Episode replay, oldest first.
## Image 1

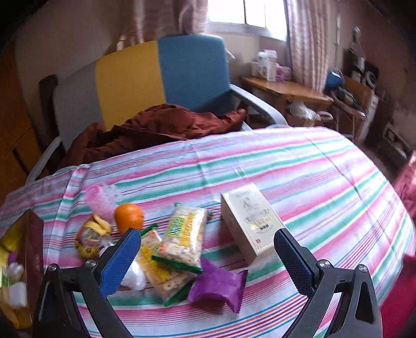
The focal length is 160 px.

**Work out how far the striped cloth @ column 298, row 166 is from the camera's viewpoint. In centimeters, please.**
32.6

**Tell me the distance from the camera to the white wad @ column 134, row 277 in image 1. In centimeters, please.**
14.4

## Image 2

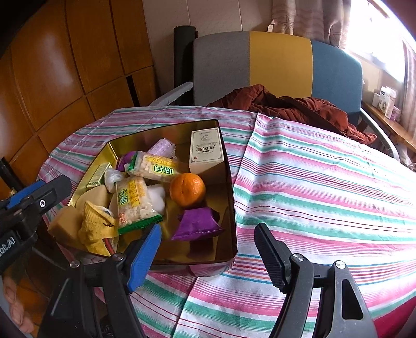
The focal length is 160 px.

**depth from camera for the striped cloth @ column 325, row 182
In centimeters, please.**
24.5

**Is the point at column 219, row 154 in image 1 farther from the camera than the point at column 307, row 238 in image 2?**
yes

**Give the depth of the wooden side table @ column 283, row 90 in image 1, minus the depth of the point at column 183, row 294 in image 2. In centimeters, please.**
65.9

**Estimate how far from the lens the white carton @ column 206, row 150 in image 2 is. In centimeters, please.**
24.9

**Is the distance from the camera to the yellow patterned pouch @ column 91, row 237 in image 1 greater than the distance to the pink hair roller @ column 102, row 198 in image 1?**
no

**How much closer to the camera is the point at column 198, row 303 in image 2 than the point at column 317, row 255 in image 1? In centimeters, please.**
4.1

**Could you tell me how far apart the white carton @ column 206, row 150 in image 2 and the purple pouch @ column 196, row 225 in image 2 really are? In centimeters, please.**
12.3

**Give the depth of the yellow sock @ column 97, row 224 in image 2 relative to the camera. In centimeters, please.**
15.7

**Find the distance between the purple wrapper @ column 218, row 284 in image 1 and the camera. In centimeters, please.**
14.1

